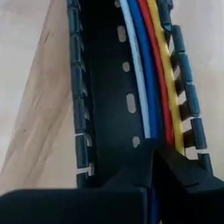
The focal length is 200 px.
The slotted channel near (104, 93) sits 12cm from the camera.
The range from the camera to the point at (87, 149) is 11cm.
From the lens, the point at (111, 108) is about 12cm away.
